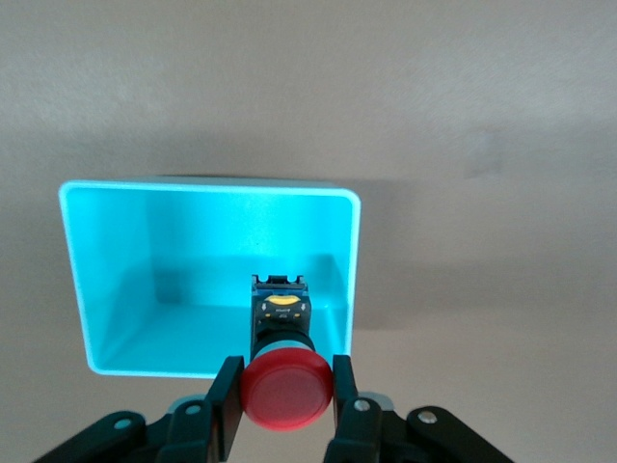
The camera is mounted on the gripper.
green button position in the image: Green button not visible.
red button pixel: (285, 390)
